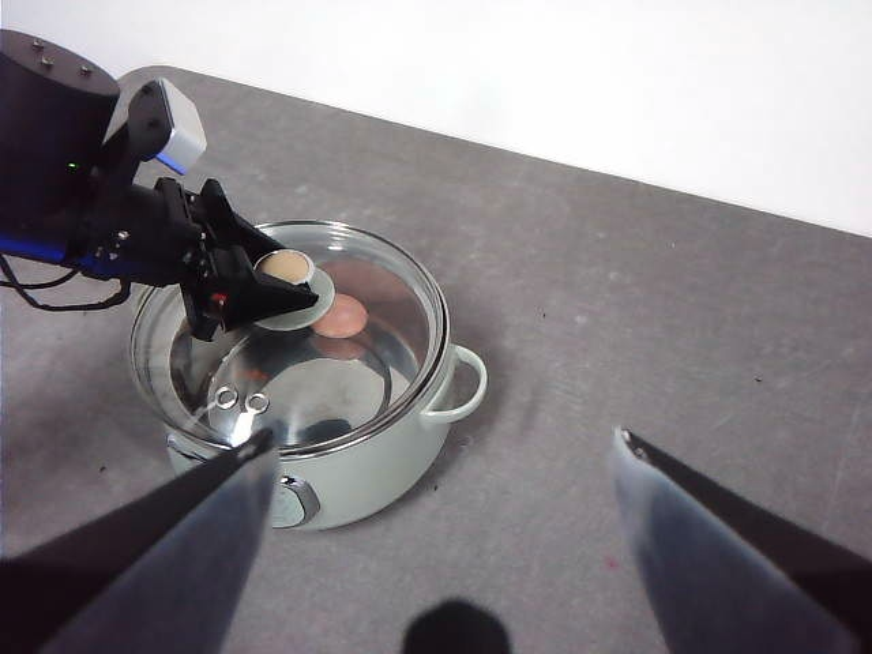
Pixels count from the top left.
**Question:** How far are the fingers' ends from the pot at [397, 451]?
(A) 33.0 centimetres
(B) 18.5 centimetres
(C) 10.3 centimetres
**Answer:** (A)

